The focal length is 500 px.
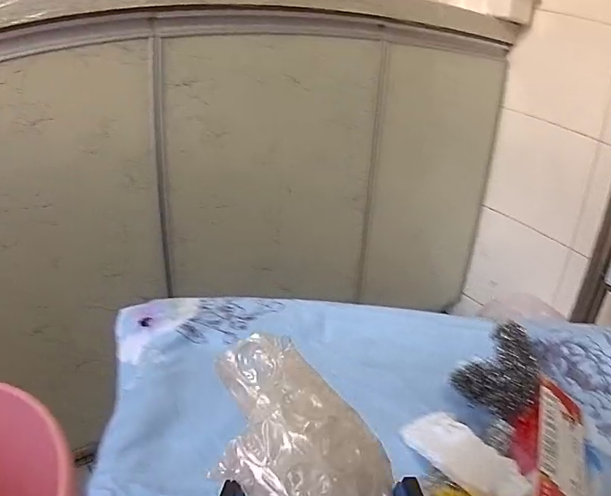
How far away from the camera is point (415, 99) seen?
908mm

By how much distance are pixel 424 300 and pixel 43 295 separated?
0.868m

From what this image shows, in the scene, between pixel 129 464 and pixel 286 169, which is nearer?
pixel 129 464

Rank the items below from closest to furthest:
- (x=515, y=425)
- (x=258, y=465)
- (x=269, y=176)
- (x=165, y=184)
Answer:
(x=258, y=465)
(x=515, y=425)
(x=165, y=184)
(x=269, y=176)

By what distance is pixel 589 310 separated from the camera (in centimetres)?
57.4

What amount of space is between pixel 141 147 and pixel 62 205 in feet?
0.422

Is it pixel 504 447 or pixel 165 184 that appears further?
pixel 165 184

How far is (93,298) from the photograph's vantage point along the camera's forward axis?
68.1 centimetres

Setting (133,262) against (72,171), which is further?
(133,262)

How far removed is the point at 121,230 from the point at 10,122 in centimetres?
22.6

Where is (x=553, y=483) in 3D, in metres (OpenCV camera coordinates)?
(0.127, 0.114, 0.210)

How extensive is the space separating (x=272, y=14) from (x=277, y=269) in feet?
1.411

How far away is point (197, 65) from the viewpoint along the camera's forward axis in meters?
0.648

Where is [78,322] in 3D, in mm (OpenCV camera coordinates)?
(-335, 95, 677)

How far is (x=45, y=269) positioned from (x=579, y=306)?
71.6 centimetres

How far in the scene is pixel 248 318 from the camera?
384mm

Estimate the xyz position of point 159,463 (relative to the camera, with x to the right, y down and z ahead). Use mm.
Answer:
(-86, 120, 259)

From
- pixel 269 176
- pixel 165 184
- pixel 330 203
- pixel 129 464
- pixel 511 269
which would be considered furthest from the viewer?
pixel 511 269

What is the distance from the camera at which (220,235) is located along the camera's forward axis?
30.61 inches

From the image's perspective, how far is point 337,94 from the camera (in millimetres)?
801

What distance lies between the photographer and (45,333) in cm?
64.9

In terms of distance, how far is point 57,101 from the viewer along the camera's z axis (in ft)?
1.812

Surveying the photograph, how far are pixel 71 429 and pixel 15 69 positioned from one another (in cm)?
56.4
